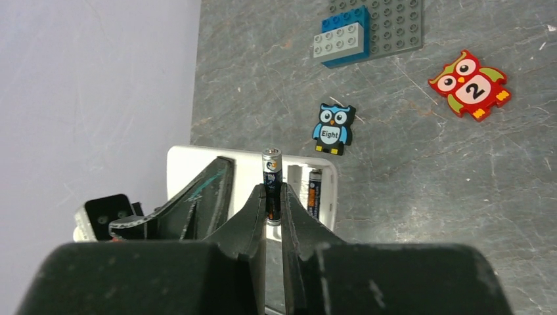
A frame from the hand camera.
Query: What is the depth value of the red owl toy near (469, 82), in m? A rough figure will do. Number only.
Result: 0.30
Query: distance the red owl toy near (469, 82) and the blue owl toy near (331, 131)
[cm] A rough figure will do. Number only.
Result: 17
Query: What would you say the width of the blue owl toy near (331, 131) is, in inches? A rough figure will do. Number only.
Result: 2
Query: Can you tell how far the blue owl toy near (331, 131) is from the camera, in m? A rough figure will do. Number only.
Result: 0.40
